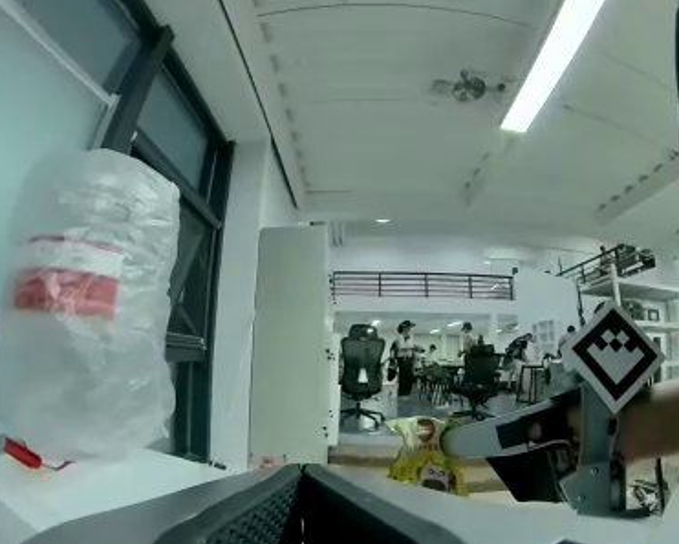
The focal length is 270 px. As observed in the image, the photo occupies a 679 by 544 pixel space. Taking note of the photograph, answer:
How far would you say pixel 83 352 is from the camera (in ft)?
0.761

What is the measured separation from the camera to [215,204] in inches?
74.44

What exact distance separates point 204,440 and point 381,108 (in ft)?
9.360

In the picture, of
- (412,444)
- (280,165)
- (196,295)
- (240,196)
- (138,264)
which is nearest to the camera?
(412,444)

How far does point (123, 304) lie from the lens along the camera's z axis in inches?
12.21

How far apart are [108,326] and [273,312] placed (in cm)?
138.1

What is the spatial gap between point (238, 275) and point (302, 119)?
1.557 metres

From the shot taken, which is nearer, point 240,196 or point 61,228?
point 61,228

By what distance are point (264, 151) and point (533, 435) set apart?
7.573 feet

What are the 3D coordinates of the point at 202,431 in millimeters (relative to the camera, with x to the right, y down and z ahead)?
(-849, 975, 1389)

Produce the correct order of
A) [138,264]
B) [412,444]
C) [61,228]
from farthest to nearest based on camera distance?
[138,264], [61,228], [412,444]

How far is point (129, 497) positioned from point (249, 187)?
6.555 ft

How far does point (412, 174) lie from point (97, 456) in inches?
136.64

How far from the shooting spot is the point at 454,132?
252.1cm

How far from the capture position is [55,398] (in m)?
0.205

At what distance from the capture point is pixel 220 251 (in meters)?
1.786

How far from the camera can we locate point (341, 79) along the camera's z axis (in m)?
1.998

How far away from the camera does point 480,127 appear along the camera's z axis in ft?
7.914

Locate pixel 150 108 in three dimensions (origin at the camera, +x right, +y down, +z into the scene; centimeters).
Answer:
(-97.4, -94.8, 125.2)

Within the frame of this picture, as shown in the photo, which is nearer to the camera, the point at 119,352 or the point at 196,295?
the point at 119,352

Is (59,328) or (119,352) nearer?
(59,328)

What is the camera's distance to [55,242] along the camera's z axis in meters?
0.253

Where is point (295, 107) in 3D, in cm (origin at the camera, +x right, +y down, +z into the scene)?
(-33.0, -140.0, 223.1)
